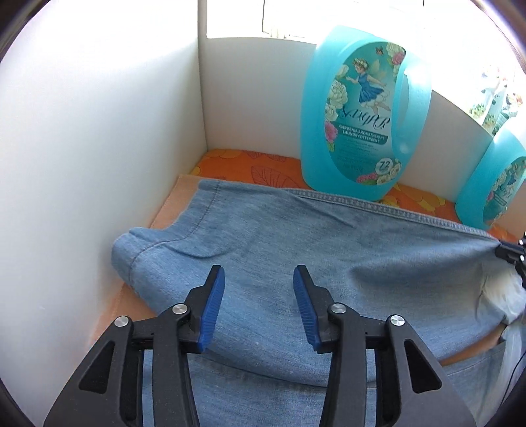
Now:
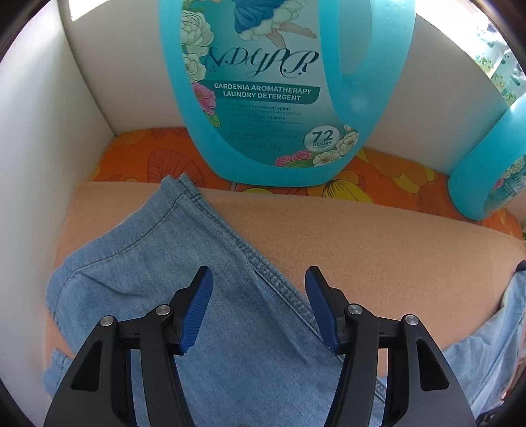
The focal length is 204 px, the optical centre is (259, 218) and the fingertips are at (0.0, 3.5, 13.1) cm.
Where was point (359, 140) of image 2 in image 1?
[400, 170]
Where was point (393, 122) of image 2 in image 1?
[416, 163]
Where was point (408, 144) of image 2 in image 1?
[425, 179]
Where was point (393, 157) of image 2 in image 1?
[416, 189]
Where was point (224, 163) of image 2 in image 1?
[324, 177]
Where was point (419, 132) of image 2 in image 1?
[433, 170]
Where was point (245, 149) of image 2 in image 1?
[342, 168]
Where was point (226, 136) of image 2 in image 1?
[334, 158]
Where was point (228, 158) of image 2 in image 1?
[329, 173]
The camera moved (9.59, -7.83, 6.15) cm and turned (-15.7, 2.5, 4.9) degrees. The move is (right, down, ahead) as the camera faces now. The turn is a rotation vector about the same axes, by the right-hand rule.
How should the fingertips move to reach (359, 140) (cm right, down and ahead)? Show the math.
Same point in image 1: (400, 170)
Lens distortion: too large to triangulate
Estimated depth ≈ 13.9 cm
Right of the camera ≈ 7.9 cm
Down from the camera ≈ -6.2 cm
From the fingertips = (right, down, depth) - fingertips = (7.9, -6.2, 13.9) - (0.0, 3.5, 13.1) = (7.9, -9.7, 0.8) cm
Between the fingers? no
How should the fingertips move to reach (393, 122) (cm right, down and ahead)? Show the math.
Same point in image 1: (416, 163)
Lens distortion: too large to triangulate
Estimated depth ≈ 18.8 cm
Right of the camera ≈ 16.3 cm
Down from the camera ≈ -11.8 cm
From the fingertips = (right, down, depth) - fingertips = (16.3, -11.8, 18.8) - (0.0, 3.5, 13.1) = (16.3, -15.3, 5.7) cm
Between the fingers? no
